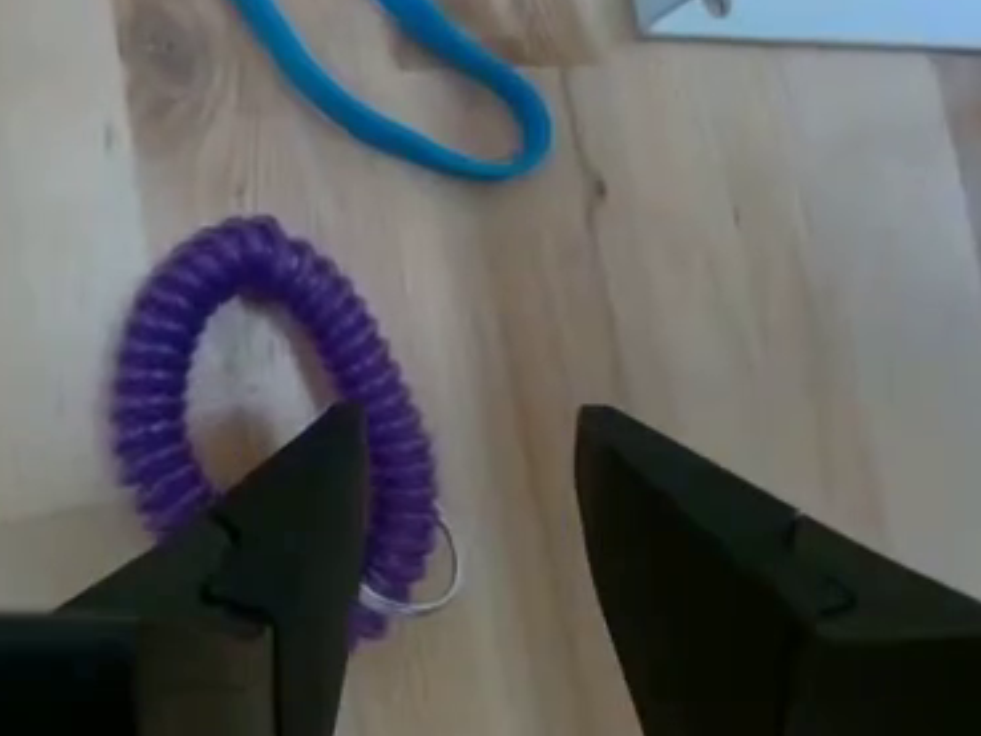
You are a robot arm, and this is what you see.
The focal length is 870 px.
### Tell me the sideways distance I'd have to cover to line up with the purple coil at pixel x=240, y=259.
(A) 1.3 inches to the right
(B) 1.3 inches to the left
B

### What's the approach distance from the fingertips to the purple coil at pixel x=240, y=259?
(A) 0.4 inches
(B) 0.2 inches
(C) 0.9 inches
(D) 0.1 inches
C

